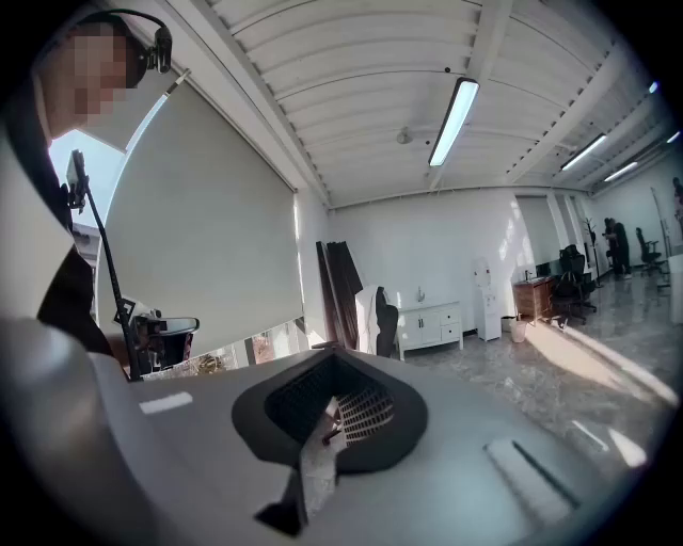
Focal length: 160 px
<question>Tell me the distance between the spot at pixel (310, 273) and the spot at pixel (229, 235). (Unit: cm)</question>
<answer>109cm</answer>
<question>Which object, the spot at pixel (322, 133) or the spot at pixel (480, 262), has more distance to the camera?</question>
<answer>the spot at pixel (480, 262)</answer>
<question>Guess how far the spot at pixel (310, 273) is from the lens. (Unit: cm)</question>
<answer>194cm</answer>
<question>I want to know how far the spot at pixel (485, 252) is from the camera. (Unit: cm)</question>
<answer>240cm</answer>
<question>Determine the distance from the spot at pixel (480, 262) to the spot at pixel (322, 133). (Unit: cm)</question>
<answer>292cm</answer>
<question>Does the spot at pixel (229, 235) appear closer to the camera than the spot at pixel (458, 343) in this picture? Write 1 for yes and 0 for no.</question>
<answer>1</answer>
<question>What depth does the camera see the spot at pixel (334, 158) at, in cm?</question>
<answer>198cm</answer>
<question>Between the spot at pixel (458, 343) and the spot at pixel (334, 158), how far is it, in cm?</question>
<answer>346cm</answer>
